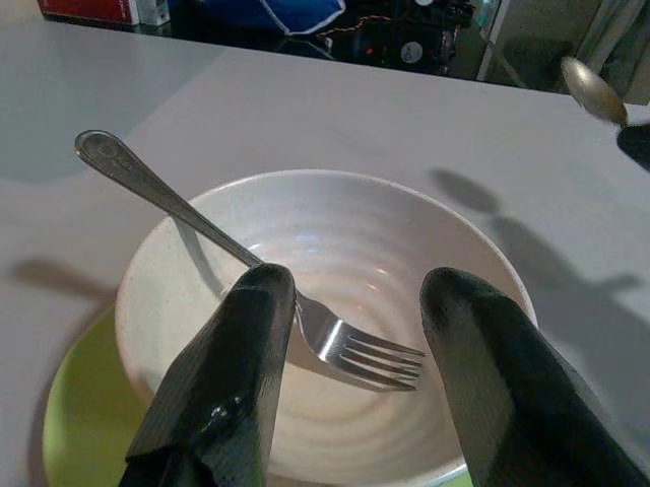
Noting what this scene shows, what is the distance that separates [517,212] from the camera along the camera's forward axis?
344mm

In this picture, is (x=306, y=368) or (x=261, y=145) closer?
(x=306, y=368)

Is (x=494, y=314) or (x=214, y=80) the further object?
(x=214, y=80)

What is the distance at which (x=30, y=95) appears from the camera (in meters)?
0.437

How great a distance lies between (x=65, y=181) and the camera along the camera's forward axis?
12.62 inches

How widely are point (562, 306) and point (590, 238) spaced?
9.4 centimetres

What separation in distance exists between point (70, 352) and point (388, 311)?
154 mm

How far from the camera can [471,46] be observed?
0.857 meters

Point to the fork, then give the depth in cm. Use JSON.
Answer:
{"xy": [244, 258], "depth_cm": 19.0}

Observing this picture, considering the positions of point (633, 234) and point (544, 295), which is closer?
point (544, 295)

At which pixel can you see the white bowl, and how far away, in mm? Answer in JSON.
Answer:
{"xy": [428, 238], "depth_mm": 212}

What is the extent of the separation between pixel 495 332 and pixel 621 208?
0.381 meters

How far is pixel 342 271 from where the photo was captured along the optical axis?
0.744ft

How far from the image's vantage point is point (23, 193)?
0.304m

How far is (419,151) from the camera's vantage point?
1.345 ft

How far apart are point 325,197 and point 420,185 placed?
0.524 feet

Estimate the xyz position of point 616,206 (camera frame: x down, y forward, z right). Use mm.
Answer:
(-38, 368, 258)

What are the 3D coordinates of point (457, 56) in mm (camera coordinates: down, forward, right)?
(-379, 815, 257)

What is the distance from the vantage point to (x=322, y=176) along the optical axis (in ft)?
0.744
